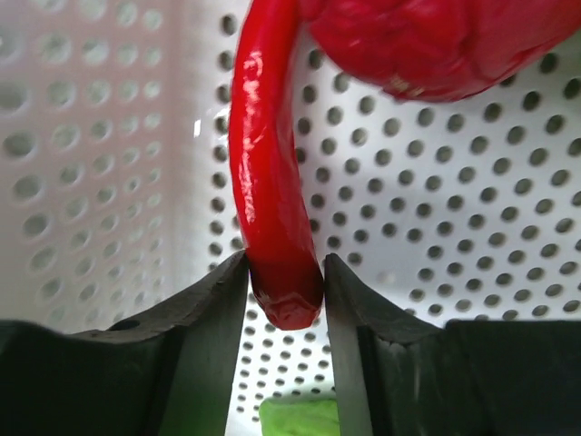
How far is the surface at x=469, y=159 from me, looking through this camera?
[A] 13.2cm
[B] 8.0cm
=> A
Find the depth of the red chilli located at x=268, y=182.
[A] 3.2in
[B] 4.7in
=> B
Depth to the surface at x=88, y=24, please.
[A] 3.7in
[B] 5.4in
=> A
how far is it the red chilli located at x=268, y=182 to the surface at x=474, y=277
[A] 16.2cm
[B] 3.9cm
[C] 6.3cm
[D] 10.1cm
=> D
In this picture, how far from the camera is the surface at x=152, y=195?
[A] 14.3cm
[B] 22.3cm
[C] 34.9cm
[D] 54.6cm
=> A
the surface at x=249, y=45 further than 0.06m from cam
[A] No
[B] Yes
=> B
